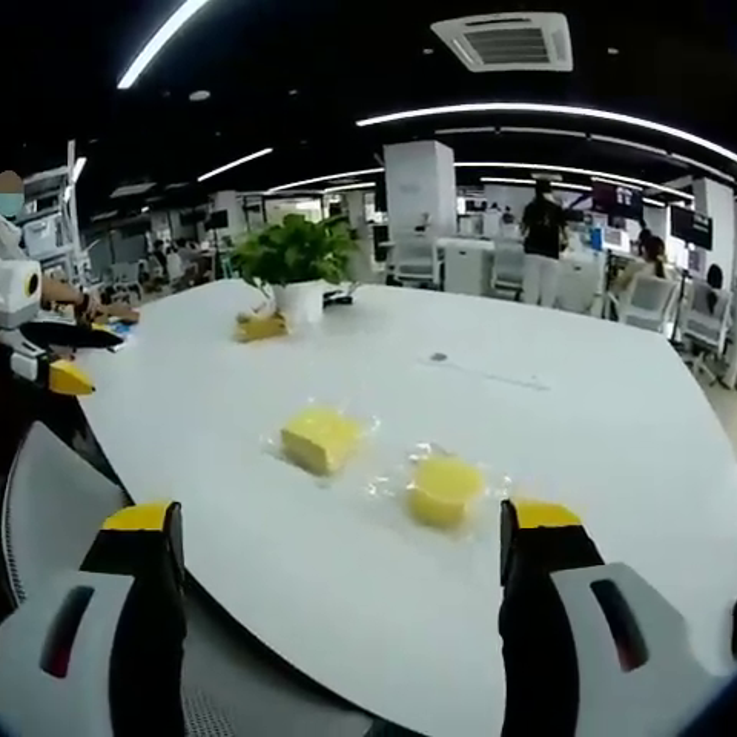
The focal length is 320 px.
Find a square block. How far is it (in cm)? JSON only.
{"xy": [323, 438], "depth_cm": 39.8}
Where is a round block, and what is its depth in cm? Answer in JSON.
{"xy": [444, 489], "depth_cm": 30.5}
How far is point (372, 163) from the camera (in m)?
5.164
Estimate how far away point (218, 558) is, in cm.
28.0
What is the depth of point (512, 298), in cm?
289.3
